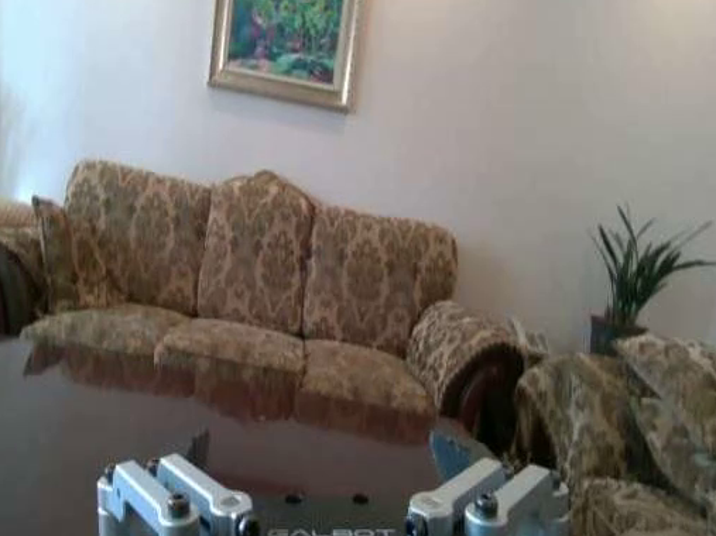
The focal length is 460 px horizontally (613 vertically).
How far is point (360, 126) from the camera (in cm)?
260.5
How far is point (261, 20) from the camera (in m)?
2.554
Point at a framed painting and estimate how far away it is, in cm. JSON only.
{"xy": [290, 2], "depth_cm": 253.7}
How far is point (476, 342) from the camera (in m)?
1.727
